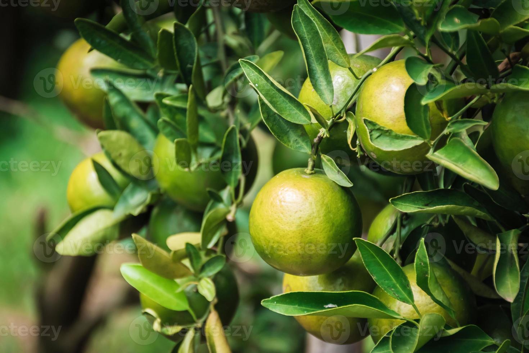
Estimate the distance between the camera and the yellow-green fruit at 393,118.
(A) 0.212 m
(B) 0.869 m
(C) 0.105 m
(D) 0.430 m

D

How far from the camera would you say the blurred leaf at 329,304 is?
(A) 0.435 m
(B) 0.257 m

A

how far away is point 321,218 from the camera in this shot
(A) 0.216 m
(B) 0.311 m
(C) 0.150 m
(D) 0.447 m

D

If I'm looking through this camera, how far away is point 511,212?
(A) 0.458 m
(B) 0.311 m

A

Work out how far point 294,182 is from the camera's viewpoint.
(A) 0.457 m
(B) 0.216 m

A

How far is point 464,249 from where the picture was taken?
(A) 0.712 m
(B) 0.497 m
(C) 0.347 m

B

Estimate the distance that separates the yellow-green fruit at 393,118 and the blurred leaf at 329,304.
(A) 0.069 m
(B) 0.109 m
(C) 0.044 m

B

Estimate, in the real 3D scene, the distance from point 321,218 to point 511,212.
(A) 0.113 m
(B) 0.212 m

A

